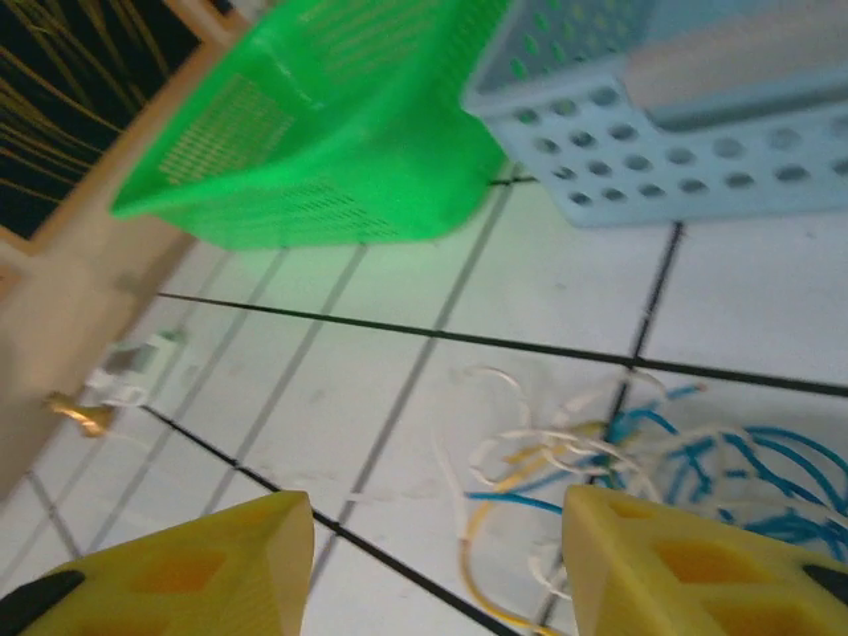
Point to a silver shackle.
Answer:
I can't answer that: there isn't a silver shackle in the photo.
